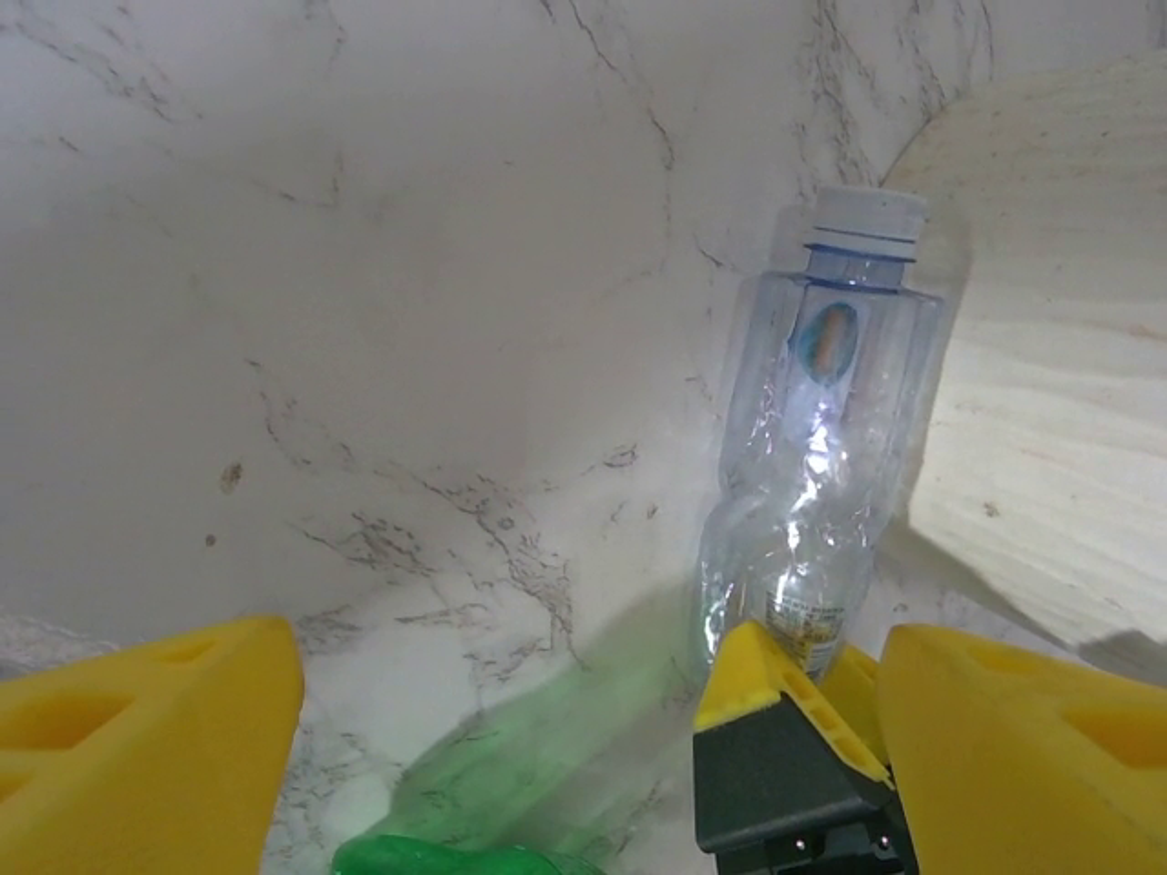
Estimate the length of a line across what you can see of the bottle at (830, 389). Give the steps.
Physical span: about 14.6 cm
Endpoints: (776, 637), (875, 190)
Span in the image = sqrt((875 - 776)^2 + (637 - 190)^2) = 458 px
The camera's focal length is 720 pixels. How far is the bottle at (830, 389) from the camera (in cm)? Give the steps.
Depth = focal length * physical span / span in the image = 720 * 14.6 / 458 = 23.0 cm
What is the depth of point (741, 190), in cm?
23.1
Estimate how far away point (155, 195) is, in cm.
14.3
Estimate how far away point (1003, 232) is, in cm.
22.3
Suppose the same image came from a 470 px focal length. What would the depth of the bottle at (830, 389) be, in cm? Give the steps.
Depth = focal length * physical span / span in the image = 470 * 14.6 / 458 = 15.0 cm
